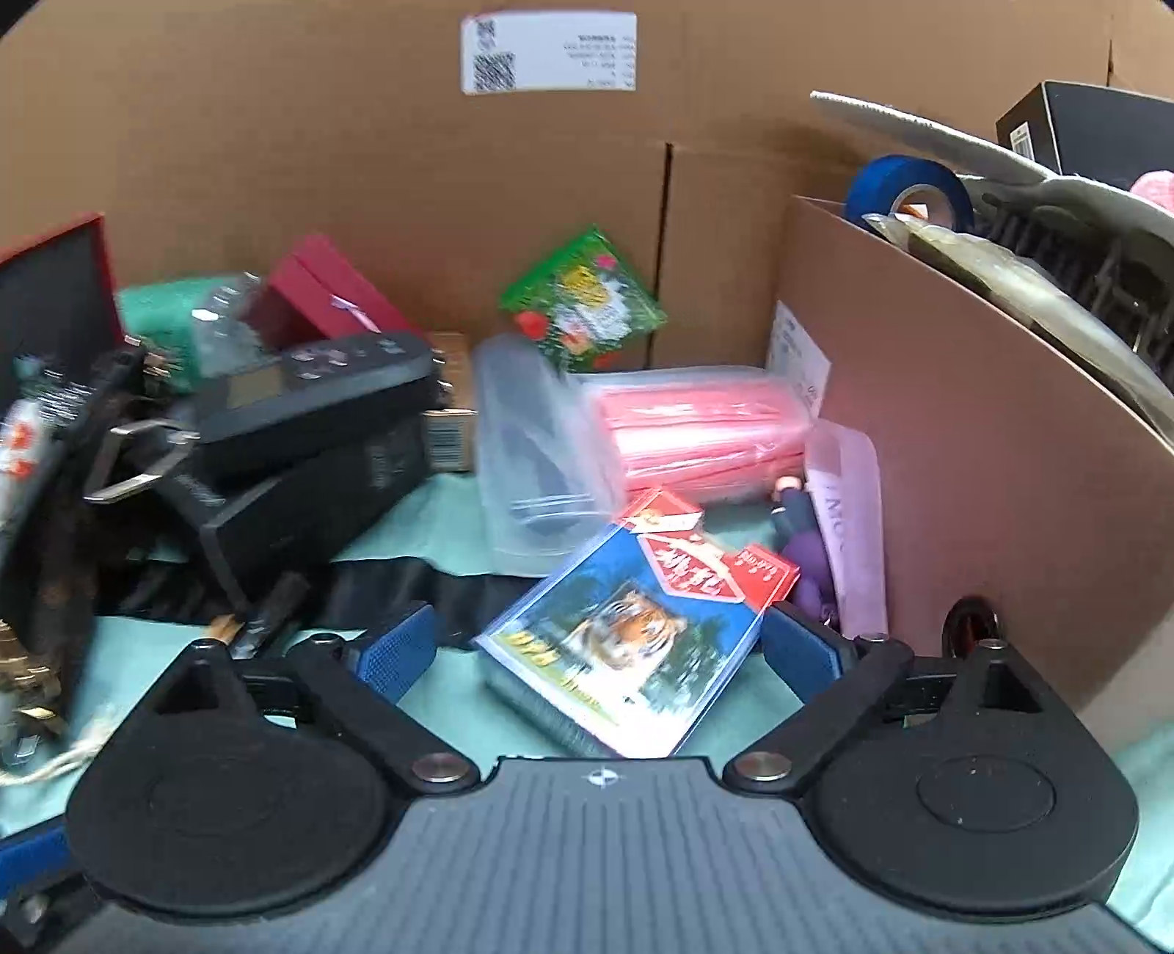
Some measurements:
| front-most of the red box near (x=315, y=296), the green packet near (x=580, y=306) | the red box |
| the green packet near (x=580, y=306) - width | 59 mm |
